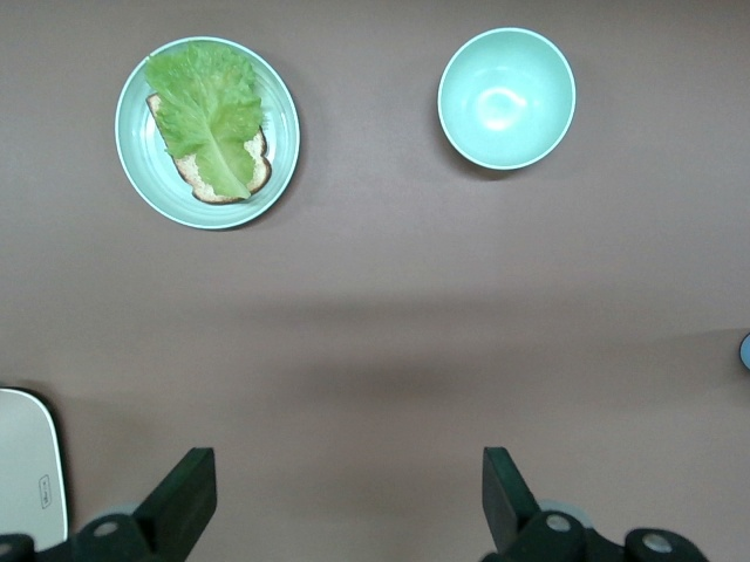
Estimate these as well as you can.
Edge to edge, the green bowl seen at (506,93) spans 13.3 cm.
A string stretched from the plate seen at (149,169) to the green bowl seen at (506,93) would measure 39.9 cm.
